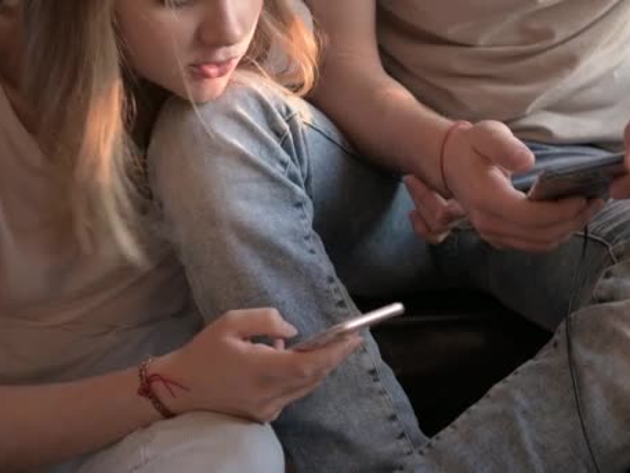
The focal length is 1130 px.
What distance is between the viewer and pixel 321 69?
45.6 inches

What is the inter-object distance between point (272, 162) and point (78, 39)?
0.19 metres

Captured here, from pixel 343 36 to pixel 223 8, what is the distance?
0.89 feet

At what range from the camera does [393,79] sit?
114cm

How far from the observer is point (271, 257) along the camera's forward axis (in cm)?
90

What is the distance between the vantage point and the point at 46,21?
88 centimetres

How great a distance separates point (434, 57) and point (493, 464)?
0.45 m

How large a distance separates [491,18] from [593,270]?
0.28 metres

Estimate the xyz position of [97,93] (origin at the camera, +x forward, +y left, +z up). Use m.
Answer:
(0.91, 0.17, 0.11)

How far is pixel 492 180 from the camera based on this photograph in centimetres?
95

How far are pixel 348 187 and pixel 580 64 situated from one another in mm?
290

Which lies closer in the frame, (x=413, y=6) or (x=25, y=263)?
(x=25, y=263)

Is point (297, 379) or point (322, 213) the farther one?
point (322, 213)

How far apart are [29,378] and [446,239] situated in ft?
1.39

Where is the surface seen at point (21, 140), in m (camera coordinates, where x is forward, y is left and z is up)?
(0.94, 0.24, 0.08)

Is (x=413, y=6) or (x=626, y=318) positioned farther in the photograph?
(x=413, y=6)

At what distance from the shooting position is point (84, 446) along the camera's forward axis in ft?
2.90

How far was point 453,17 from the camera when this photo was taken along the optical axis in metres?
1.15

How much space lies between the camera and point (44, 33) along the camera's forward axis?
888mm

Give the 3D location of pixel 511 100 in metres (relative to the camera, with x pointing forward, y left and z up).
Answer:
(1.14, -0.20, 0.14)

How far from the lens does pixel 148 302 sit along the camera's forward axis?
1.05 m
